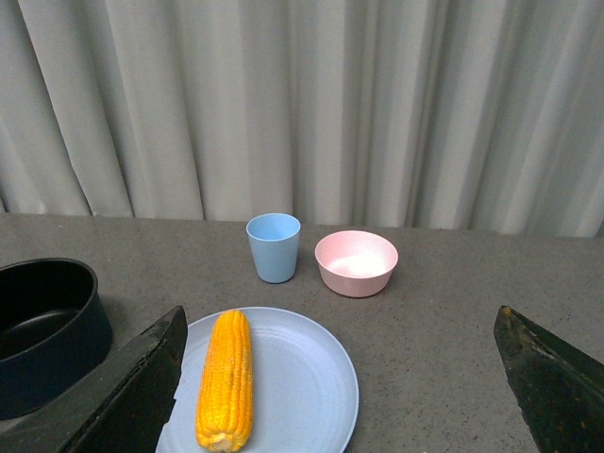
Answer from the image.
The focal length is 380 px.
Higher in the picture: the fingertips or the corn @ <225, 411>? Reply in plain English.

The fingertips are higher in the picture.

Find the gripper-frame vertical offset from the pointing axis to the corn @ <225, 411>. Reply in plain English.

It's 9 inches down in the gripper's frame.

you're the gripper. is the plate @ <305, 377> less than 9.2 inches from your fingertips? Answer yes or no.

no

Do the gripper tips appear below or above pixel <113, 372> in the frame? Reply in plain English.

In the frame, the gripper tips are above pixel <113, 372>.

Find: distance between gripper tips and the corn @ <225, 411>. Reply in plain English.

About 11 inches straight-line.

